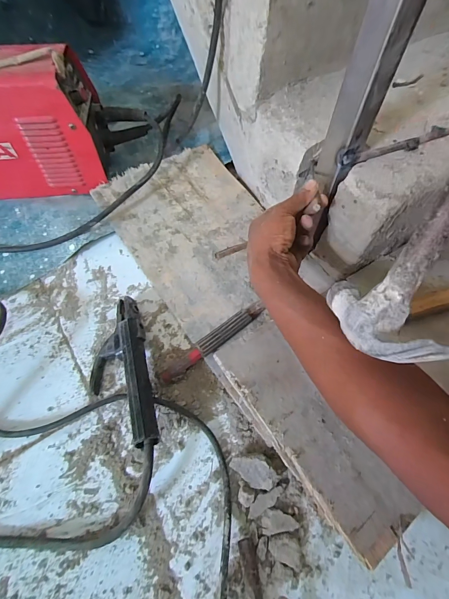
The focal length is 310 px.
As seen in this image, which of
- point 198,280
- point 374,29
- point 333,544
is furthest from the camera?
point 198,280

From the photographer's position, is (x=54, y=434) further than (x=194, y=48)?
No

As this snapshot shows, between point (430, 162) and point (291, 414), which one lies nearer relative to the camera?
point (291, 414)

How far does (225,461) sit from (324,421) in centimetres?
11.9

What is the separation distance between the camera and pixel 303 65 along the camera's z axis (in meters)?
0.437

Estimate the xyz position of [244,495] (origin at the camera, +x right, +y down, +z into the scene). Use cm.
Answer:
(2.0, 20.4, 32.4)

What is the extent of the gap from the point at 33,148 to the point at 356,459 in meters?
0.596

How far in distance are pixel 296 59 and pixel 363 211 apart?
239 mm

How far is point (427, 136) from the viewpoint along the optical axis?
39.3 cm

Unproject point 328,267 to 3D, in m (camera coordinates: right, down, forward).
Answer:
(0.157, -0.048, 0.468)

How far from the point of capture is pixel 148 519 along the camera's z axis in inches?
12.74

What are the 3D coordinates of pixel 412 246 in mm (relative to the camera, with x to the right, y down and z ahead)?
(121, -34, 199)

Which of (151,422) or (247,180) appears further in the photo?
(247,180)

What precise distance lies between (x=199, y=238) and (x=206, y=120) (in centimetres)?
33.1

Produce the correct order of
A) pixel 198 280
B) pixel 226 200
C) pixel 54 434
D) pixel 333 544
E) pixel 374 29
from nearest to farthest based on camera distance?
pixel 374 29 < pixel 333 544 < pixel 54 434 < pixel 198 280 < pixel 226 200

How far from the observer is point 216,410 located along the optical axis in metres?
0.381

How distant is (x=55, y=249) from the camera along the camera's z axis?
1.611 ft

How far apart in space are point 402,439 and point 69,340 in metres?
0.398

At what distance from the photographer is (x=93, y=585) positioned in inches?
11.80

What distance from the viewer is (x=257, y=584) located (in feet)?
0.946

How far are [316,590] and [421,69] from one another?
706 millimetres

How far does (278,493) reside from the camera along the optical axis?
330 mm

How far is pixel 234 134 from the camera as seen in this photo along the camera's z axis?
1.709 feet
